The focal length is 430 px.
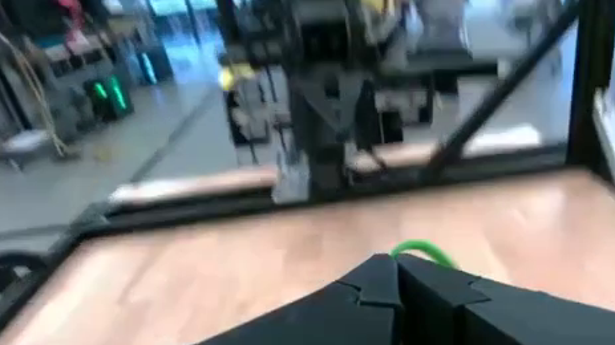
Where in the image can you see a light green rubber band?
(423, 247)

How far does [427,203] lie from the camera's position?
561 millimetres

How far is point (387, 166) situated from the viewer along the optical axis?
0.644 metres

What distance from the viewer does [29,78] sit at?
12.034 feet

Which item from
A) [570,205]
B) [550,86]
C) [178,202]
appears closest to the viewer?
[570,205]

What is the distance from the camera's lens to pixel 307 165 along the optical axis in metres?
0.669

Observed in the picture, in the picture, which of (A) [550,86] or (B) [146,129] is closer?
(A) [550,86]

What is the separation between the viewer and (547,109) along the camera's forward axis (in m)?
2.579

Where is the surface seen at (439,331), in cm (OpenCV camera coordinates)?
(2.4, 2.8, 7.4)

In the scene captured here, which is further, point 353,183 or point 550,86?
point 550,86

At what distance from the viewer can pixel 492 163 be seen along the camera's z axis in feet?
1.955

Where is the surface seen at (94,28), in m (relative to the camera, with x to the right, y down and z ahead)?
(-1.838, -1.250, 3.990)

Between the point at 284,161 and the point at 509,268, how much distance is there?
39.2 centimetres

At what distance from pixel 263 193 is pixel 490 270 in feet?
1.117

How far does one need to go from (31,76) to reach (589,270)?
4.182 m

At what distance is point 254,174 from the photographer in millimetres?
713

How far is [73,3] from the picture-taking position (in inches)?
152.58

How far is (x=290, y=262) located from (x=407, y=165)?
0.246 m
